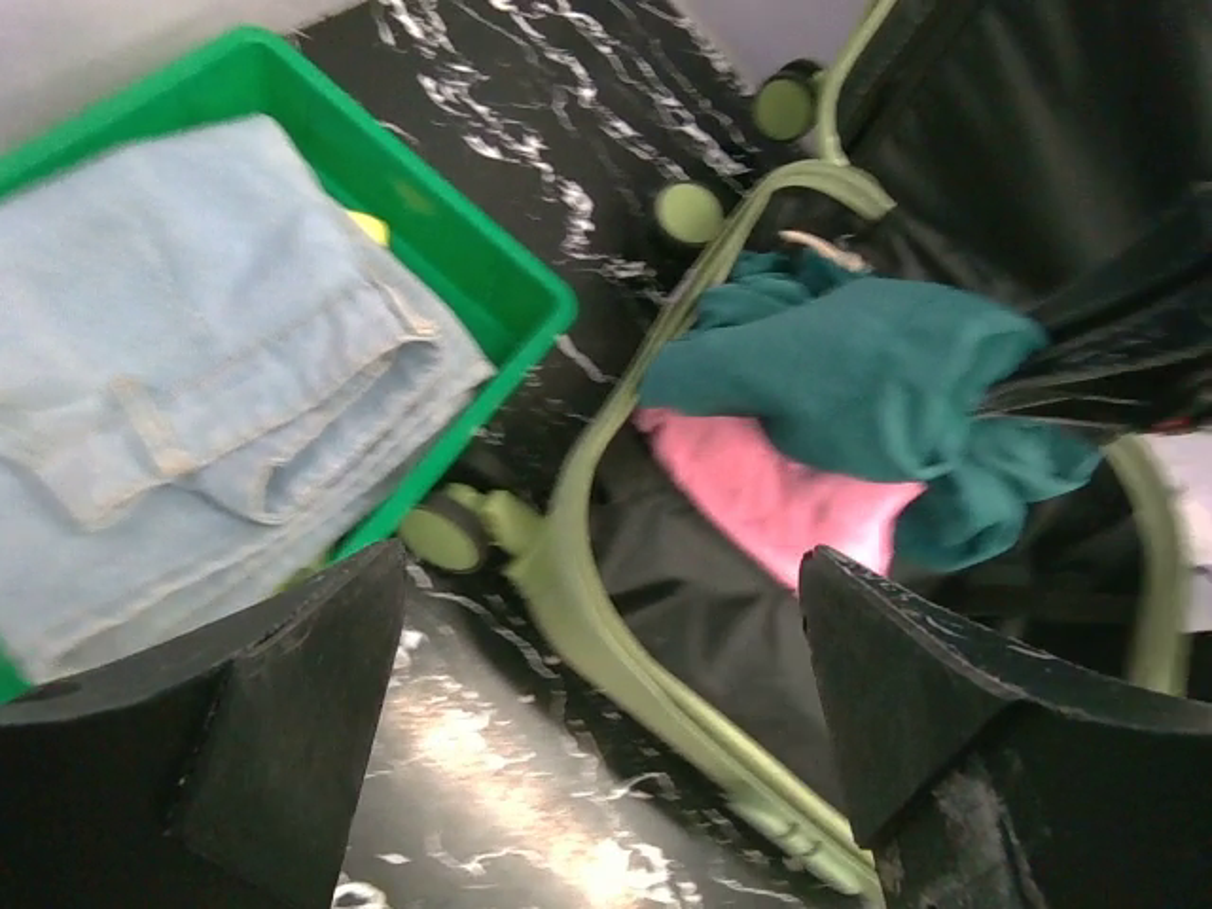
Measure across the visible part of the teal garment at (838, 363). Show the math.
Actual size ~ 18.9 cm
Endpoints: (712, 290), (1059, 493)
Apparent size = sqrt((1059 - 712)**2 + (493 - 290)**2) = 402 px
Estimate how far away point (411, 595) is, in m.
0.41
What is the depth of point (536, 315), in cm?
46.0
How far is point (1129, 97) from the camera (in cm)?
48.2
